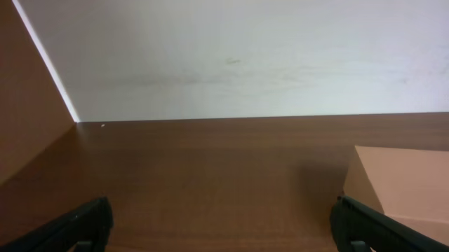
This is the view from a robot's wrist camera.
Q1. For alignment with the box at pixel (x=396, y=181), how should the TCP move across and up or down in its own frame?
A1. 22.7 centimeters to the right, 12.5 centimeters down.

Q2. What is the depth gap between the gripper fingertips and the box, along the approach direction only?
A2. 16.6 centimeters.

